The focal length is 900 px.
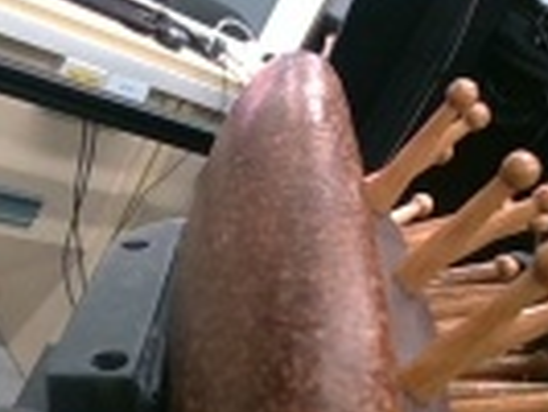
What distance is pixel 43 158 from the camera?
1563 mm

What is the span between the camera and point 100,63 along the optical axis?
4.795ft

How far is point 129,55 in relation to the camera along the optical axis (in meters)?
1.49

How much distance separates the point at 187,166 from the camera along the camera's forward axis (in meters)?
1.72

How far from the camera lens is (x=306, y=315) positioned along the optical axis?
0.243ft

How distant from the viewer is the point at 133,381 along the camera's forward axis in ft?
0.27

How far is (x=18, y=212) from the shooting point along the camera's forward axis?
159.8cm

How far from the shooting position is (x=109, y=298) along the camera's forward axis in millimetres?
95
